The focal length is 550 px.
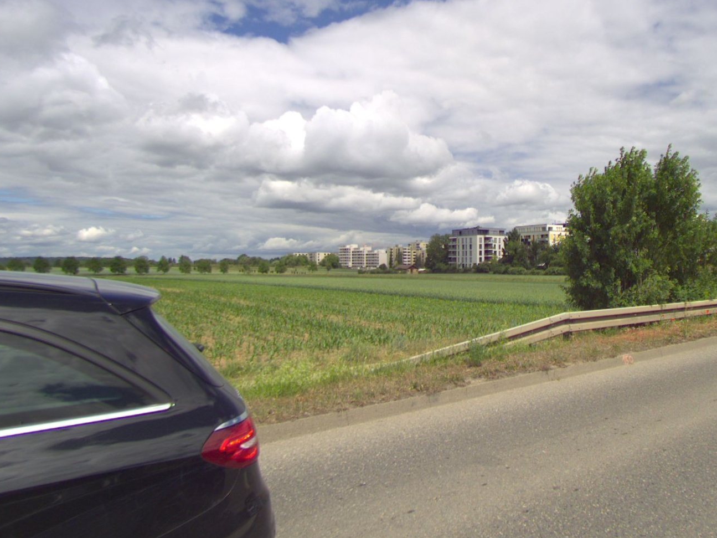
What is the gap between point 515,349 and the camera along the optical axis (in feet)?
24.2

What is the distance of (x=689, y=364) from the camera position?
7549mm

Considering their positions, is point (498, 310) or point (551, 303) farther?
point (551, 303)

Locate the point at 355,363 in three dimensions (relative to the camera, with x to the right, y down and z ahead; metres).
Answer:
(-0.05, 2.32, 14.16)

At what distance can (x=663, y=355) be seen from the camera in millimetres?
8212

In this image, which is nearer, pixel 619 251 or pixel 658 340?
pixel 658 340

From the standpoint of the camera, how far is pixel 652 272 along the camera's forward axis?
1040 cm

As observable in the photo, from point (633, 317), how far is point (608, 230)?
5.37ft

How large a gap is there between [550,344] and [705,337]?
3.69m

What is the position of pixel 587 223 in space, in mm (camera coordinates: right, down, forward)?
(4426, -840, 10204)

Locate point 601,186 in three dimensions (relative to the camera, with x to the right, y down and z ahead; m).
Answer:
(4.63, -1.50, 10.01)

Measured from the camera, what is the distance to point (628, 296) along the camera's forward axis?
1017 centimetres

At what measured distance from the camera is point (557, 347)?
766cm

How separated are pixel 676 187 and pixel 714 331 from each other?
274cm

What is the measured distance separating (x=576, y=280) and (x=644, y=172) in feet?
7.63

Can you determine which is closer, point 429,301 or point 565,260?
point 565,260

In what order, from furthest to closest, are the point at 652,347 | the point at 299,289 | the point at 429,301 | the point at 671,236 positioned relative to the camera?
the point at 299,289
the point at 429,301
the point at 671,236
the point at 652,347

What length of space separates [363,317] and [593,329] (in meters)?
18.2

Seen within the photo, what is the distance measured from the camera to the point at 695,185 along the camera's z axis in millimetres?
10246

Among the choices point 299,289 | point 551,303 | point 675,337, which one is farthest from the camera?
point 299,289

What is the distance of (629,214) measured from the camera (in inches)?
387

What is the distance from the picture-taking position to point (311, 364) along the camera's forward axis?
1374 cm

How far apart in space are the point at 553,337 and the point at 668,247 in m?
5.41
